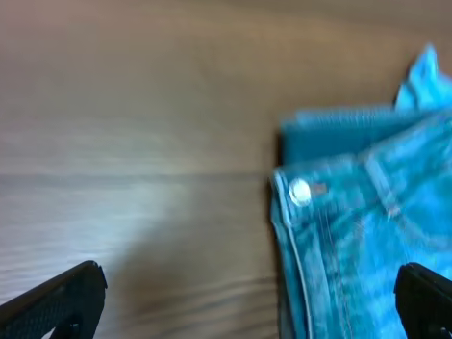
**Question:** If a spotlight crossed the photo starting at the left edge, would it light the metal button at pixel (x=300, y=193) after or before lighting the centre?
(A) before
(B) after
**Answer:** (B) after

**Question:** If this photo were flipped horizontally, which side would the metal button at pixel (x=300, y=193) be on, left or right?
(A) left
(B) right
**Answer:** (A) left

